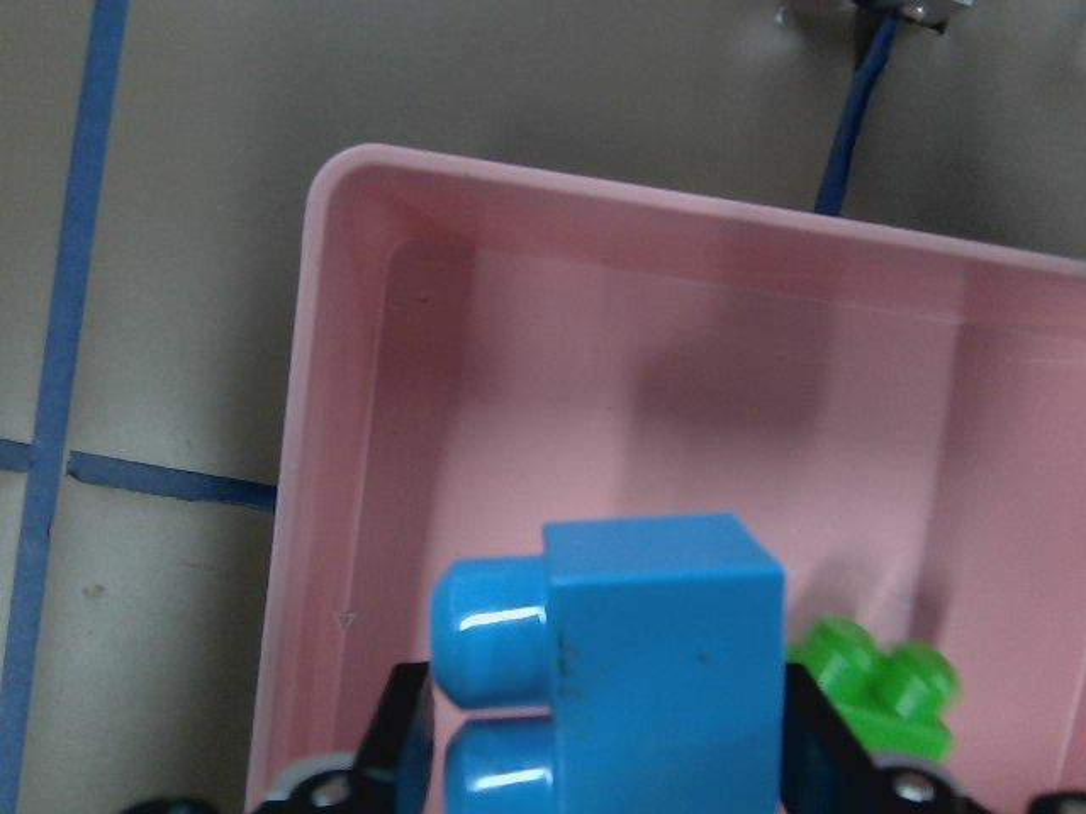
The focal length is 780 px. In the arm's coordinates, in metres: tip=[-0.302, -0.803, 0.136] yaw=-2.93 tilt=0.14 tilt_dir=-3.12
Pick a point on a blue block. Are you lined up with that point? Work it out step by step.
Blue block: pixel (642, 628)
Where the gripper would land: (608, 691)
Gap right in the picture ~ 0.003 m
Gap up in the picture ~ 0.020 m
Picture right, in the arm's axes = (cos(yaw), sin(yaw)) = (cos(-2.93), sin(-2.93)) = (-0.978, -0.210)
Picture up, in the arm's axes = (-sin(yaw), cos(yaw)) = (0.210, -0.978)
Move = gap right * picture right + gap up * picture up = 0.003 * (-0.978, -0.210) + 0.020 * (0.210, -0.978) = (0.001, -0.020) m
Goal = tip + move = (-0.302, -0.803) + (0.001, -0.020) = (-0.301, -0.823) m
Length of the move = sqrt(0.001**2 + (-0.020)**2) = 0.02002 m
Lined up (within 0.02 m)? 0.02002 >= 0.02, so no
